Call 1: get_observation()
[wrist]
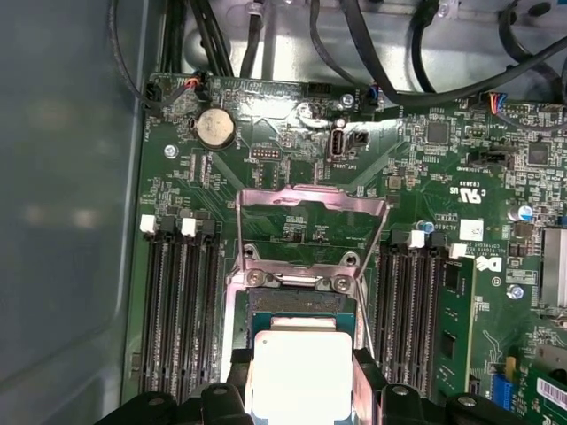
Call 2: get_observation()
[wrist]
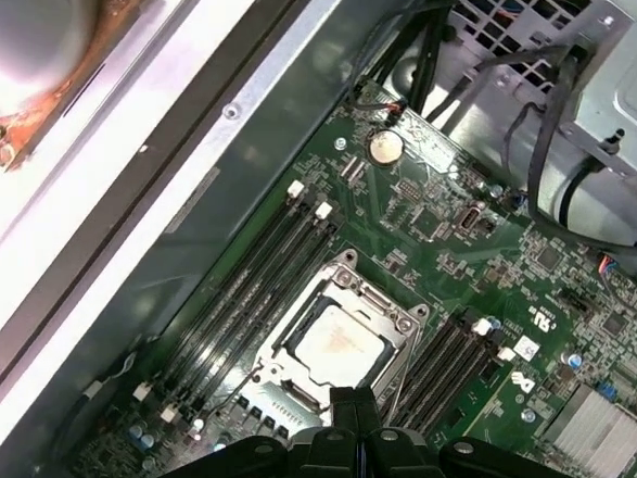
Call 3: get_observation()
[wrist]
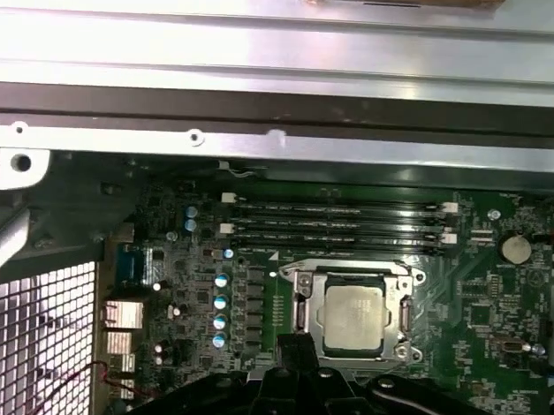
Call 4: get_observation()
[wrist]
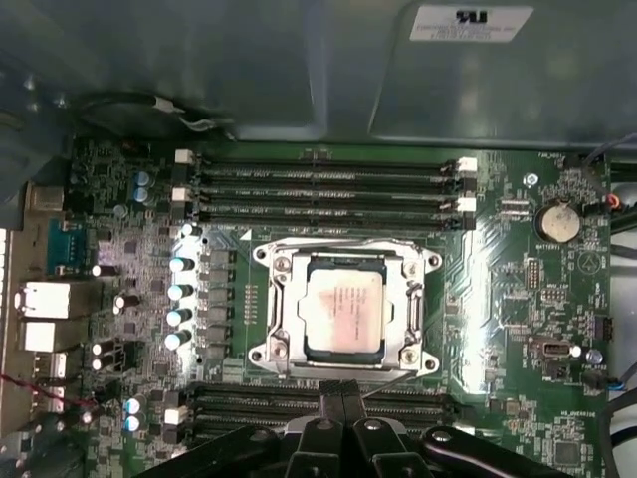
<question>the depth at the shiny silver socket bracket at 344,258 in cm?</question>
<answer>About 21.3 centimeters.</answer>
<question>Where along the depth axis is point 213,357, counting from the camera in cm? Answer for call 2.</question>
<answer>About 26.4 centimeters.</answer>
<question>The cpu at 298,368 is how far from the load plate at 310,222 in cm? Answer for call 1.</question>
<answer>About 7.6 centimeters.</answer>
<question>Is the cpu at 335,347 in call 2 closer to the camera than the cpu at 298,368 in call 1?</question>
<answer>No.</answer>
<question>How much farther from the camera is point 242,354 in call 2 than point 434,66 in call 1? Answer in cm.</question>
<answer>5.5 centimeters.</answer>
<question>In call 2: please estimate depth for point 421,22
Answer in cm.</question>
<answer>About 27.8 centimeters.</answer>
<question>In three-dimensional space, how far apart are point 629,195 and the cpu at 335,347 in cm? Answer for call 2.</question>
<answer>About 21.7 centimeters.</answer>
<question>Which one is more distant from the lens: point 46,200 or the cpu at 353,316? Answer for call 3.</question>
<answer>The cpu at 353,316.</answer>
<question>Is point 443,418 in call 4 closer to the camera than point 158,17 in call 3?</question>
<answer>Yes.</answer>
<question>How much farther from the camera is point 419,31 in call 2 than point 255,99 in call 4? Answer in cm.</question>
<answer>10.4 centimeters.</answer>
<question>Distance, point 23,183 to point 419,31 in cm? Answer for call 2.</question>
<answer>About 28.2 centimeters.</answer>
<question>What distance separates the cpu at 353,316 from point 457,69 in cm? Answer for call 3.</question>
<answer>About 20.8 centimeters.</answer>
